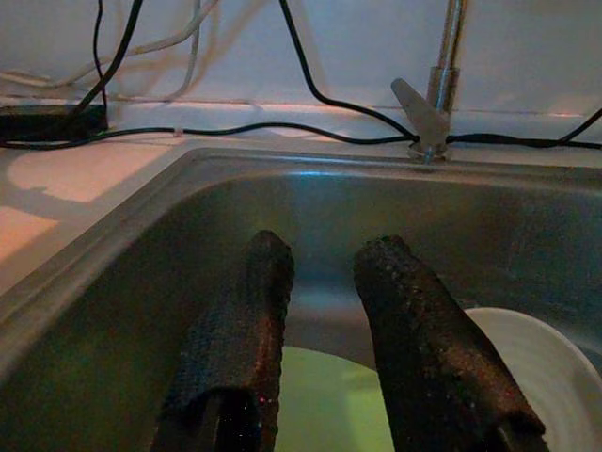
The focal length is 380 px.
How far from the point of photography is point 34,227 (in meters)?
0.284

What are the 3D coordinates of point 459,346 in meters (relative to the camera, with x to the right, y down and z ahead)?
(0.026, 0.020, 0.061)

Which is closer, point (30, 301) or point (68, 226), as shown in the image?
point (30, 301)

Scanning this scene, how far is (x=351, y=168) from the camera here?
38.6 centimetres

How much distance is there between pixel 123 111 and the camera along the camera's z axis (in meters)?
0.474

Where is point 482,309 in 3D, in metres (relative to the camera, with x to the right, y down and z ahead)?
(0.153, 0.075, 0.317)

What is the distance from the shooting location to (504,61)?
1.276ft

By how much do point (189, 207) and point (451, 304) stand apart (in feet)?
0.976

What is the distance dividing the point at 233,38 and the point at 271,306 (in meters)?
0.411

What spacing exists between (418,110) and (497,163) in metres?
0.105

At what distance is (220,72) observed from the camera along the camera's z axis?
44.0 centimetres

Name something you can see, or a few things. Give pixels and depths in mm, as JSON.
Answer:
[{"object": "white plate", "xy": [526, 368], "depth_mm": 292}]

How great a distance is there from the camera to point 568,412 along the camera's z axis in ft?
0.843

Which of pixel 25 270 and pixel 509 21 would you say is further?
pixel 509 21

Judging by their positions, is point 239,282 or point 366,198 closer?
point 239,282

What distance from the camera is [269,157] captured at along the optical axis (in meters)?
0.404

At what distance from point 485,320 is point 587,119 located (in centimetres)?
25.7

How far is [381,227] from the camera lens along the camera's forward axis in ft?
1.287
